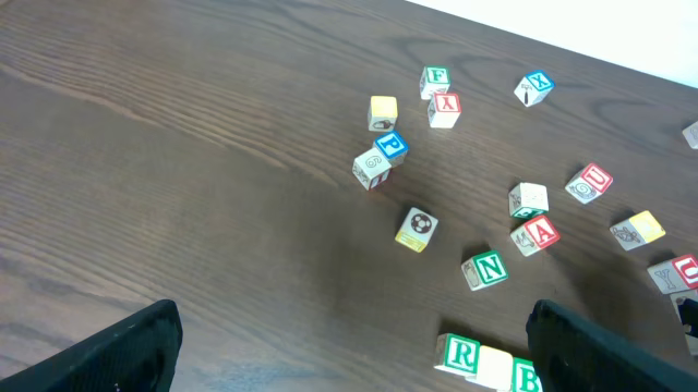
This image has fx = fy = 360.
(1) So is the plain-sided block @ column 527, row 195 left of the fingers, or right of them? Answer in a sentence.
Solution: Compared with the jaws, the plain-sided block @ column 527, row 195 is off to the right.
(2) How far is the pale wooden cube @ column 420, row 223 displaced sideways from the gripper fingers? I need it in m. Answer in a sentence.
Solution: The lateral move that lines the hand up with the pale wooden cube @ column 420, row 223 is 0.069 metres right.
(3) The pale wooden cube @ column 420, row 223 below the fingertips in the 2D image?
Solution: No.
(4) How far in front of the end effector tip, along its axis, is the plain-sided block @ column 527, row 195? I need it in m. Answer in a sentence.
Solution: Looking down the gripper's axis, the fingertips are behind the plain-sided block @ column 527, row 195 by 0.274 metres.
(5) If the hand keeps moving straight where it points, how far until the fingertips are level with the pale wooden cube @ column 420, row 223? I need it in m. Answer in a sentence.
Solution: Only counting the approach direction, the pale wooden cube @ column 420, row 223 is forward of the fingertip plane by 0.237 metres.
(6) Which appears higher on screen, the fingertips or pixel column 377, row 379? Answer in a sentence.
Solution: The fingertips are higher in the picture.
